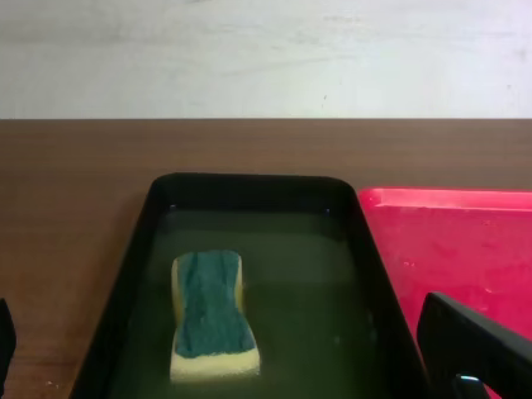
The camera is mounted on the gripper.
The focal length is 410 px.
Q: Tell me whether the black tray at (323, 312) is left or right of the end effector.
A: right
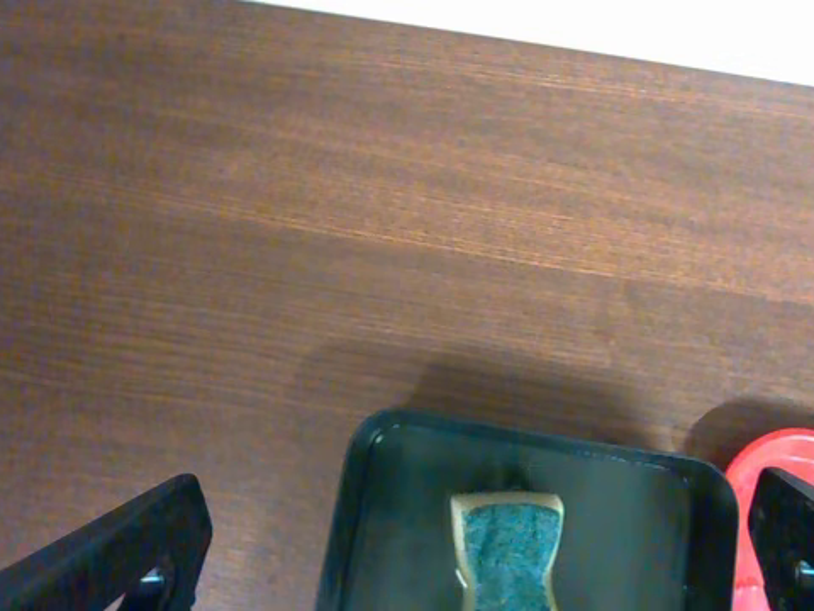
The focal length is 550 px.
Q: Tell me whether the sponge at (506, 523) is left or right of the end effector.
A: right
